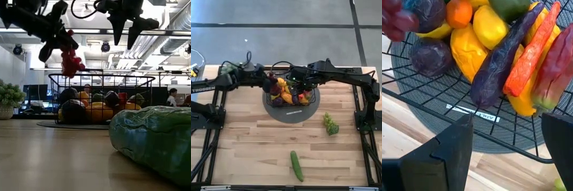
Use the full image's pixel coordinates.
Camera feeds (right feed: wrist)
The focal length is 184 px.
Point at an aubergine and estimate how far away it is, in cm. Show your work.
Location: (500, 58)
Edge pixels: (478, 105), (523, 14)
Size in pixels = √((523 - 478)² + (105 - 14)²) = 102 px
Real size ≈ 13.8 cm
Depth = focal length · real size / size in pixels = 184 · 13.8 / 102 = 24.9 cm
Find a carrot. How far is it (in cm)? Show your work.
Location: (531, 51)
Edge pixels: (510, 94), (558, 2)
Size in pixels = √((558 - 510)² + (94 - 2)²) = 104 px
Real size ≈ 14.8 cm
Depth = focal length · real size / size in pixels = 184 · 14.8 / 104 = 26.2 cm
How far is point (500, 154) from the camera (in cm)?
33.6
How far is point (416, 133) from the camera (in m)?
0.344
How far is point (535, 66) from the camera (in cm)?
26.3
